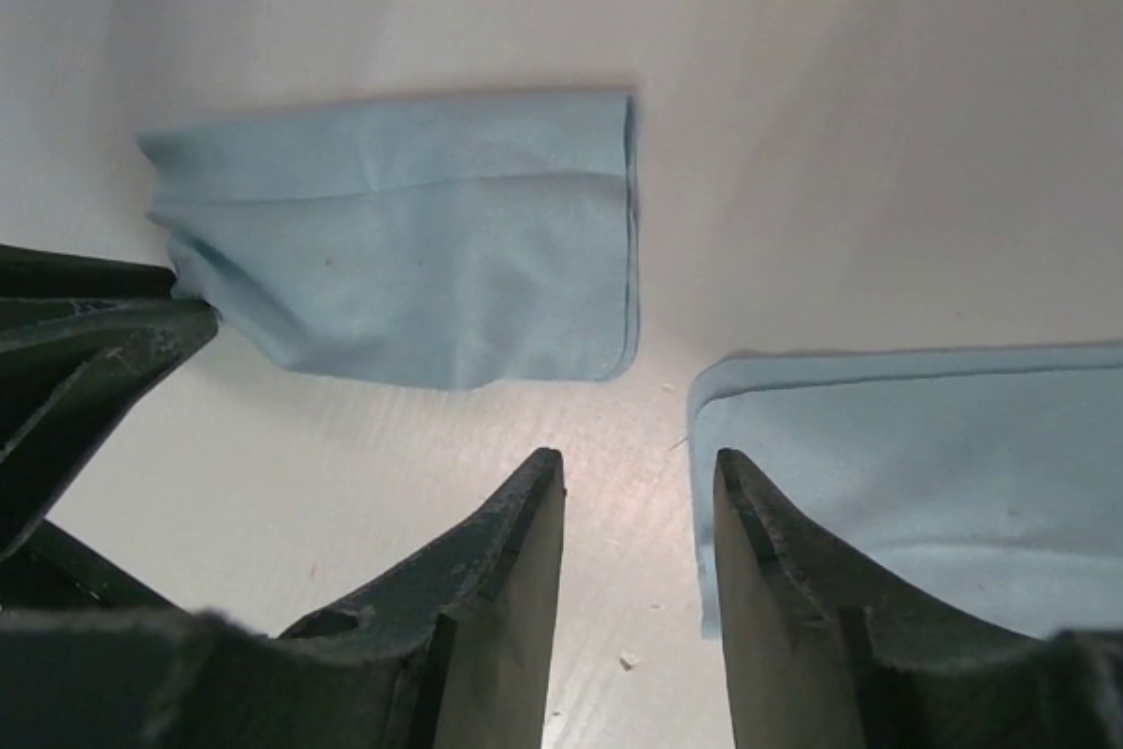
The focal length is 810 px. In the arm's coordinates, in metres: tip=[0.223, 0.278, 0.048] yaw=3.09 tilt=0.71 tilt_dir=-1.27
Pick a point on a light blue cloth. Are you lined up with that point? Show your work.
Light blue cloth: pixel (405, 229)
Spot straight below the gripper: (688, 405)
Gap right in the picture: about -0.073 m
Gap up in the picture: about 0.039 m
Picture right, in the arm's axes = (cos(yaw), sin(yaw)) = (cos(3.09), sin(3.09)) = (-0.999, 0.052)
Picture up, in the arm's axes = (-sin(yaw), cos(yaw)) = (-0.052, -0.999)
Move = gap right * picture right + gap up * picture up = -0.073 * (-0.999, 0.052) + 0.039 * (-0.052, -0.999) = (0.071, -0.043) m
Goal = tip + move = (0.223, 0.278) + (0.071, -0.043) = (0.294, 0.235) m
Length of the move = sqrt(0.071^2 + (-0.043)^2) = 0.083 m
Lined up (within 0.02 m)? 0.083 >= 0.02, so no
